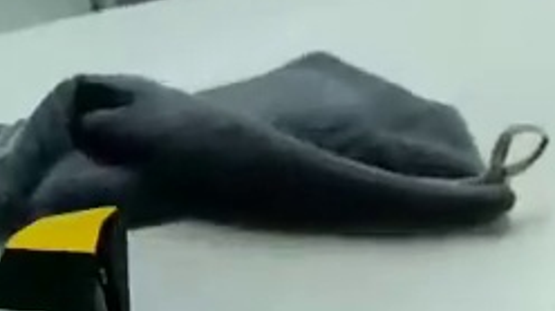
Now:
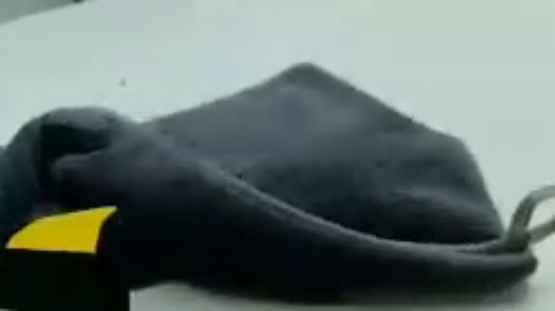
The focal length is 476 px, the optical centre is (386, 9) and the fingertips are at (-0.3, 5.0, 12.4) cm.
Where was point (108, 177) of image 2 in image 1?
[135, 128]
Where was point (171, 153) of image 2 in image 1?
[195, 109]
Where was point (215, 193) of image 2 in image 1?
[233, 134]
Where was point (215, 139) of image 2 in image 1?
[234, 107]
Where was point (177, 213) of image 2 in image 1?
[198, 160]
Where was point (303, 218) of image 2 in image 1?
[310, 151]
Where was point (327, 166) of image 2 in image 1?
[336, 119]
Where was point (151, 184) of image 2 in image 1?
[174, 131]
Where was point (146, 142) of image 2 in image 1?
[171, 101]
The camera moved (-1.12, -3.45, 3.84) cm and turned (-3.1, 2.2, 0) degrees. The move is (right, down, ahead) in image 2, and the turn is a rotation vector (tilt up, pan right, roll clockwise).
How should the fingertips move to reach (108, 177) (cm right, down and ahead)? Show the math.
In image 1: (135, 128)
Lens distortion: too large to triangulate
Depth by eye ≈ 21.8 cm
Right of the camera ≈ -15.3 cm
Down from the camera ≈ 9.3 cm
From the fingertips = (right, down, depth) − fingertips = (-15.3, 9.3, 21.8) − (-0.3, 5.0, 12.4) = (-15.0, 4.3, 9.4) cm
Would closing now pinch that exact spot? no
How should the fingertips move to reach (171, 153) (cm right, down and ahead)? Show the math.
In image 1: (195, 109)
Lens distortion: too large to triangulate
Depth by eye ≈ 23.2 cm
Right of the camera ≈ -11.7 cm
Down from the camera ≈ 7.8 cm
From the fingertips = (right, down, depth) − fingertips = (-11.7, 7.8, 23.2) − (-0.3, 5.0, 12.4) = (-11.4, 2.8, 10.8) cm
Would closing now pinch that exact spot? no
